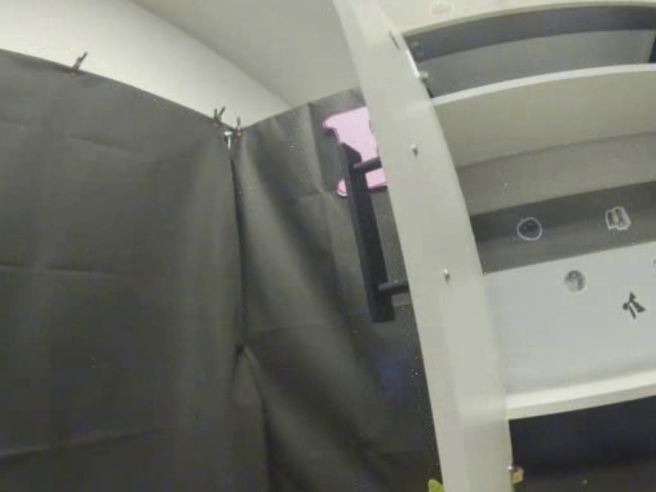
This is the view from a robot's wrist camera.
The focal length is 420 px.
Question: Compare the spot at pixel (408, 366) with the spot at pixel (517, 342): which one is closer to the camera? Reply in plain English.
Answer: The spot at pixel (517, 342), I think.

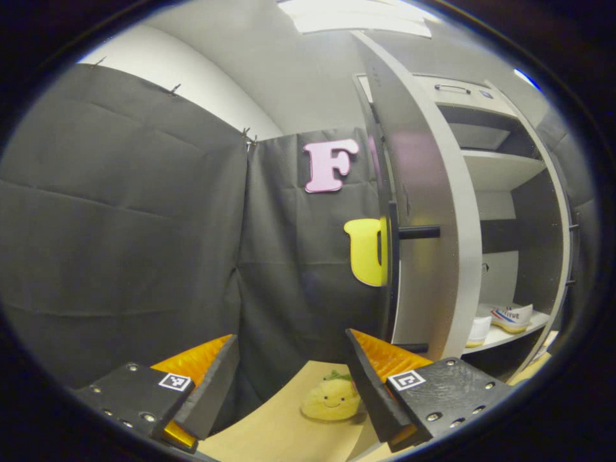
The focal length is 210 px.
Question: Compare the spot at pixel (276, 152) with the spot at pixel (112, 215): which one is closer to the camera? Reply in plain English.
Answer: The spot at pixel (112, 215), I think.

